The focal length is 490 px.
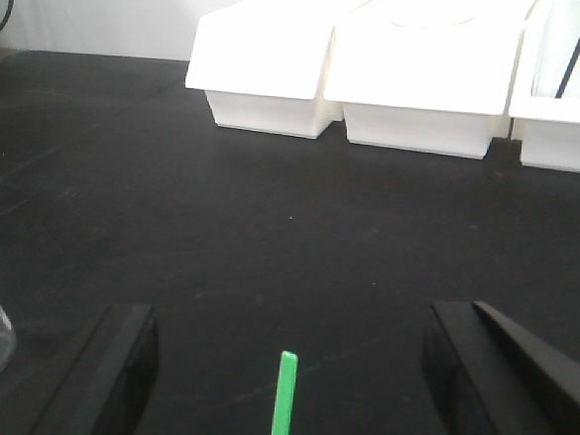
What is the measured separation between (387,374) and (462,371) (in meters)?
0.183

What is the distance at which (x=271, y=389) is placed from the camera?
0.862ft

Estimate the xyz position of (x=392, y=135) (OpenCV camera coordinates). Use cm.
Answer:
(9.3, -7.5, 44.8)

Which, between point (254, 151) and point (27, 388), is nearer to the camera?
point (27, 388)

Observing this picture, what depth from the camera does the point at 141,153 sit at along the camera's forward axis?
52.3 centimetres

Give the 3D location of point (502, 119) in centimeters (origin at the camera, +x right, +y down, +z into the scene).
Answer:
(17.6, -8.2, 40.7)

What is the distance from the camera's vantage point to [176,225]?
1.315 ft

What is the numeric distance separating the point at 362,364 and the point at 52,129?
0.510 m

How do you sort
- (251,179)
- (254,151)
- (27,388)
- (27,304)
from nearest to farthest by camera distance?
(27,388) < (27,304) < (251,179) < (254,151)

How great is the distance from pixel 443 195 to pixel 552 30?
0.163 metres

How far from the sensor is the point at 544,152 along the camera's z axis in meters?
0.387

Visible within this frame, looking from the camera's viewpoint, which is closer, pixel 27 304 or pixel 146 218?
pixel 27 304

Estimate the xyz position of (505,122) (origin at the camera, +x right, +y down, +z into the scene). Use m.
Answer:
(0.182, -0.081, 0.415)

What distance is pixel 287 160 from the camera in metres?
0.474

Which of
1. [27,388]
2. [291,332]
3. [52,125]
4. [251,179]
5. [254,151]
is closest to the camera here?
[27,388]

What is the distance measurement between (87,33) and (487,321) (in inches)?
36.98

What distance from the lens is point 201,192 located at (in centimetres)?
44.0

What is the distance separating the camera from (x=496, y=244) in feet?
1.116

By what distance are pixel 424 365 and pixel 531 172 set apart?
35.4 cm

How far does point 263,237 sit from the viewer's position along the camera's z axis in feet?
1.230

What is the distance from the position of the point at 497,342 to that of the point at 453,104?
33.1 cm

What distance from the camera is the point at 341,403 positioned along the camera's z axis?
0.251 metres

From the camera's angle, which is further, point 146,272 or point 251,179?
point 251,179
